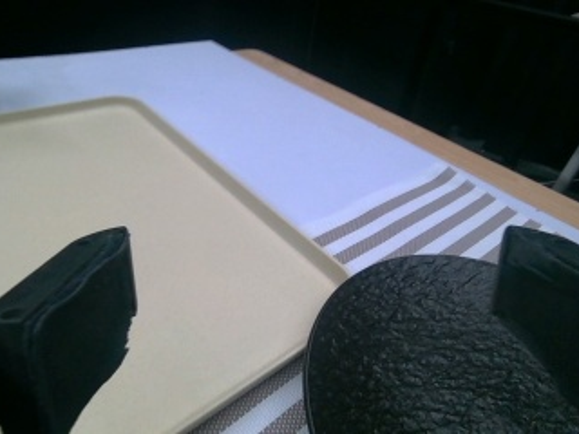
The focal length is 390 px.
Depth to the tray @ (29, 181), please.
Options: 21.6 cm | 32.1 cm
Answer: 32.1 cm
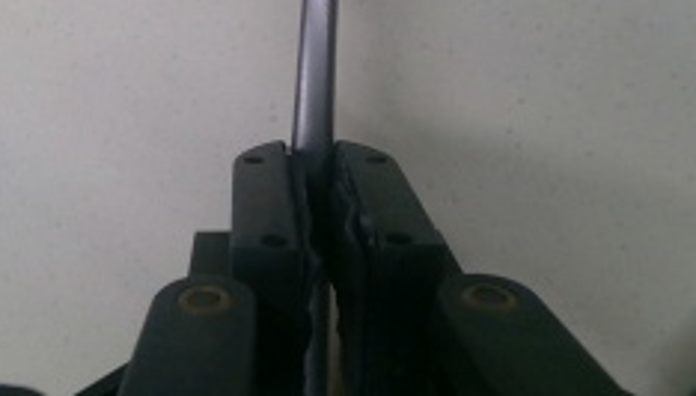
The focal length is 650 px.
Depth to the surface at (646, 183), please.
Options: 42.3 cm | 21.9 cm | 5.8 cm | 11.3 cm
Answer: 11.3 cm
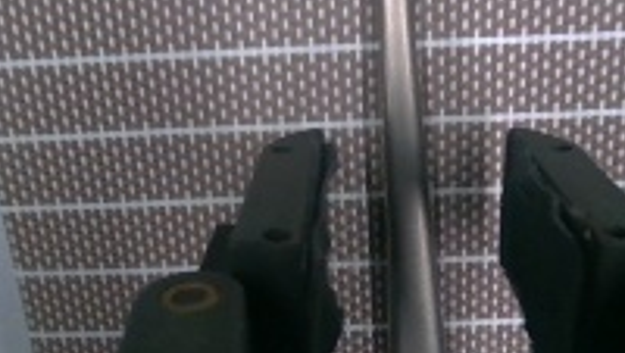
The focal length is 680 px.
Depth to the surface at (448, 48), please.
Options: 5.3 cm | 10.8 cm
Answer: 10.8 cm
